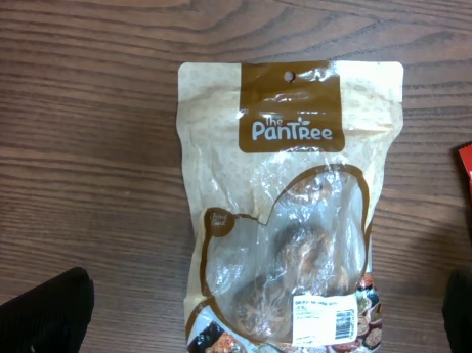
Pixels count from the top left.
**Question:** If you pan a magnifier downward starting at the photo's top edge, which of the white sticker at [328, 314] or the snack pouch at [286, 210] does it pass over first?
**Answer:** The snack pouch.

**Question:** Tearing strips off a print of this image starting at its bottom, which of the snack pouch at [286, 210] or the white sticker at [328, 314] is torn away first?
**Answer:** The white sticker.

